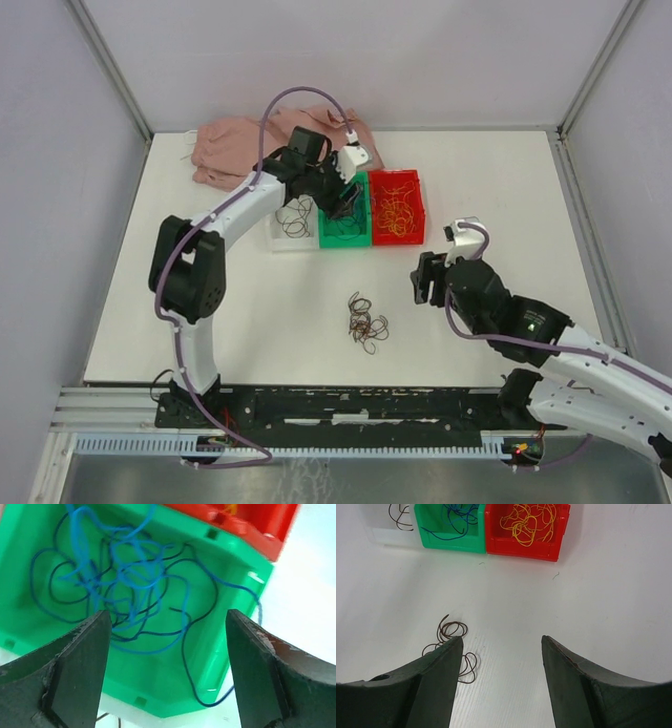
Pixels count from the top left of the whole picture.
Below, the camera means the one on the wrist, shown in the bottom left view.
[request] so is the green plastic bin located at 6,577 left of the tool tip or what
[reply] yes
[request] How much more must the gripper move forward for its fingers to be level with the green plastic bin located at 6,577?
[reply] It's 0.04 m.
